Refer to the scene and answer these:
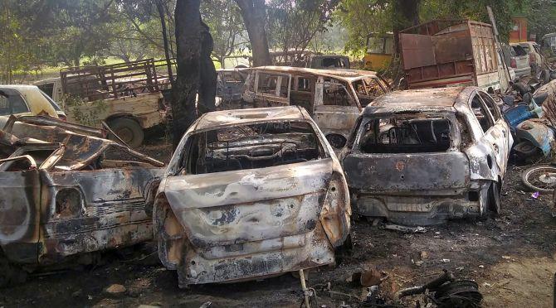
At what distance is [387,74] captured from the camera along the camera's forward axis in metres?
17.8

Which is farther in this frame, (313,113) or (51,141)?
(313,113)

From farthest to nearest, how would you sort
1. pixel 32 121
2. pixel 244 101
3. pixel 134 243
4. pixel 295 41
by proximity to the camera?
pixel 295 41 → pixel 244 101 → pixel 32 121 → pixel 134 243

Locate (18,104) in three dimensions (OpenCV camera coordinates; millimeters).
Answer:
(-4389, -836, 8609)

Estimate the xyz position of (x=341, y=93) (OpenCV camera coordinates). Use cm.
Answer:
(123, -117, 985)

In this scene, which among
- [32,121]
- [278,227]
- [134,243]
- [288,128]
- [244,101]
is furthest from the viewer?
[244,101]

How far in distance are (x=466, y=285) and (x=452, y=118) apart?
7.90 feet

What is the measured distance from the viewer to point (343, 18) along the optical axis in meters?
28.1

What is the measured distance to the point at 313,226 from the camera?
406 cm

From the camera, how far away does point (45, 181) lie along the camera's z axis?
457cm

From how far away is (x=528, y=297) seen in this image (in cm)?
400

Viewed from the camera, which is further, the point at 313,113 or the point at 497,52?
the point at 497,52

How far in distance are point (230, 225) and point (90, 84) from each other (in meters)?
8.95

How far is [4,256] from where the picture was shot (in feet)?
15.4

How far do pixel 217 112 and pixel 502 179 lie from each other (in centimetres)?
341

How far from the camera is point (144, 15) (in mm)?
21453

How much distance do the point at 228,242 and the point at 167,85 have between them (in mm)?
10156

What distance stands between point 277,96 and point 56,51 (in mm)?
15336

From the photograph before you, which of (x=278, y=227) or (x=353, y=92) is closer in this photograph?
(x=278, y=227)

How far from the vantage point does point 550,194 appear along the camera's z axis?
21.5 feet

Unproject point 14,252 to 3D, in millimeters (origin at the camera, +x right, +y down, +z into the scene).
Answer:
(-2365, 890, 4566)

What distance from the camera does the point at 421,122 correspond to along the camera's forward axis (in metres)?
6.89

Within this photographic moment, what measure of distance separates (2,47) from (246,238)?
15.8 meters
